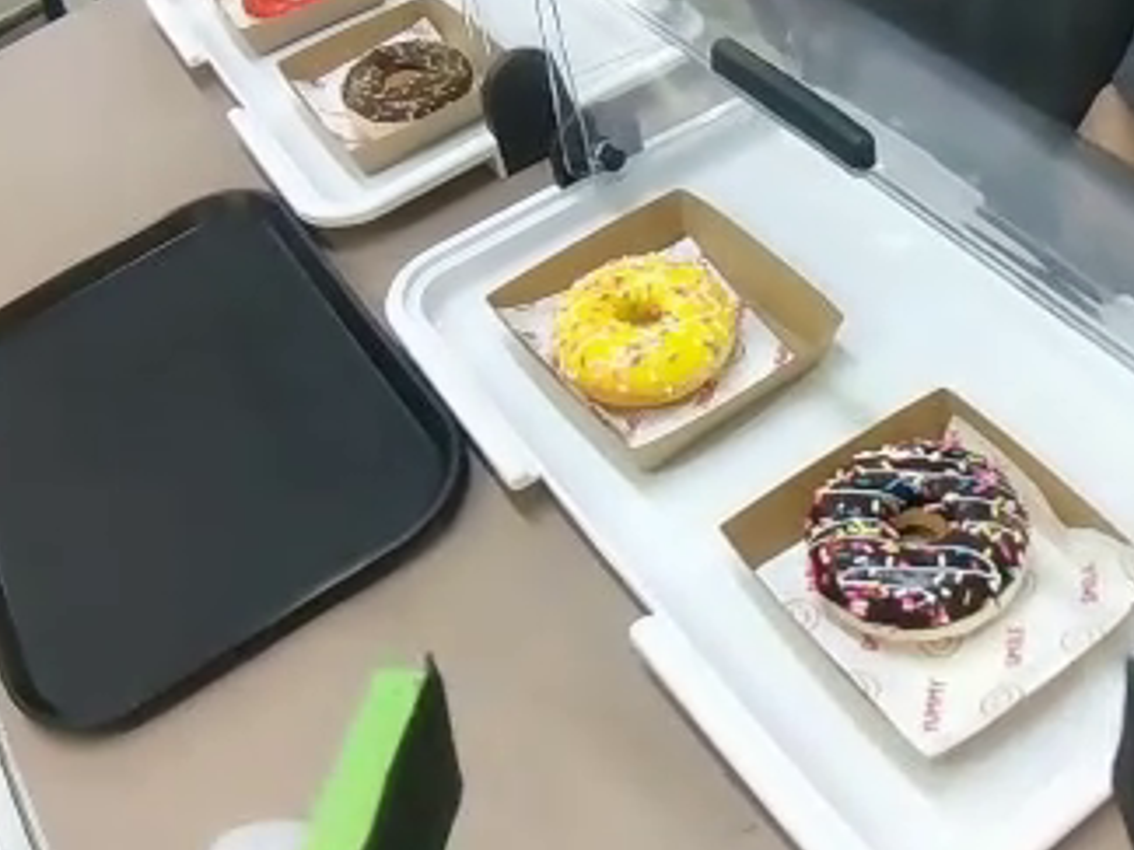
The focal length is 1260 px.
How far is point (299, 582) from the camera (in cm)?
56.9
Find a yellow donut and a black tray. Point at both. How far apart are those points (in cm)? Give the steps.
Yellow donut: pixel (649, 334), depth: about 60.9 cm
Black tray: pixel (176, 445), depth: about 63.8 cm
Difference in the image plane: about 27.0 cm
Depth difference = 63.8 - 60.9 = 2.9 cm
Straight-line distance = sqrt(difference in the image plane^2 + depth difference^2) = sqrt(27.0^2 + 2.9^2) = 27.2 cm
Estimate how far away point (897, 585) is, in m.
0.49
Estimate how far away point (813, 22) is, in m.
0.52
